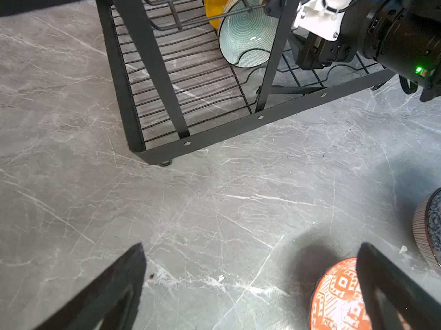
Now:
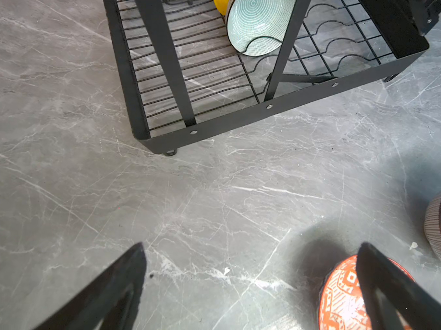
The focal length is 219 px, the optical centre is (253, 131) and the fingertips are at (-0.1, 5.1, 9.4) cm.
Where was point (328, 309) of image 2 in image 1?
[320, 314]
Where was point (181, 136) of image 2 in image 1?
[175, 147]
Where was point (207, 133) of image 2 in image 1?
[200, 143]
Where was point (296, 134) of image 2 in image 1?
[287, 142]
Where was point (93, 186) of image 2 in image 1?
[90, 197]
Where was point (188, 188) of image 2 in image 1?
[182, 198]
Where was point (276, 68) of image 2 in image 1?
[265, 81]
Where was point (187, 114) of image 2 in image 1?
[180, 126]
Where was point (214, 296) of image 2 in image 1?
[209, 304]
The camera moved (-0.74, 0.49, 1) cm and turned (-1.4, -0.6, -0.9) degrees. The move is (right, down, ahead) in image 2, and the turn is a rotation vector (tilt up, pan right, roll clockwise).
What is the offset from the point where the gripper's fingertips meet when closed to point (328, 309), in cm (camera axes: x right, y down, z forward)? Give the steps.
Same point in image 1: (320, 314)
Lens distortion: small, but non-square pixels can throw off triangulation
Estimated depth ≈ 24.8 cm
Right of the camera ≈ 8.6 cm
Down from the camera ≈ 19.0 cm
Offset = (right, down, depth) - fingertips = (8.6, 19.0, 24.8) - (-0.1, 5.1, 9.4) = (8.7, 13.9, 15.4) cm
Between the fingers? no
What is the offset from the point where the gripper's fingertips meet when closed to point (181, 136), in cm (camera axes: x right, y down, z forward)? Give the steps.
Same point in image 1: (175, 147)
Lens distortion: small
Without the rotation = (175, 147) rotated by (1.4, 0.6, 0.9) degrees = (177, 140)
Shift in x = 177 - 181 = -4 px, too small to triangulate
Estimated depth ≈ 24.8 cm
Right of the camera = (x - centre x) · depth / focal length = (181 - 253) · 24.8 / 219 = -8.2 cm
Down from the camera = (y - centre y) · depth / focal length = (136 - 131) · 24.8 / 219 = 0.6 cm
Offset = (right, down, depth) - fingertips = (-8.2, 0.6, 24.8) - (-0.1, 5.1, 9.4) = (-8.1, -4.5, 15.4) cm
Between the fingers? no
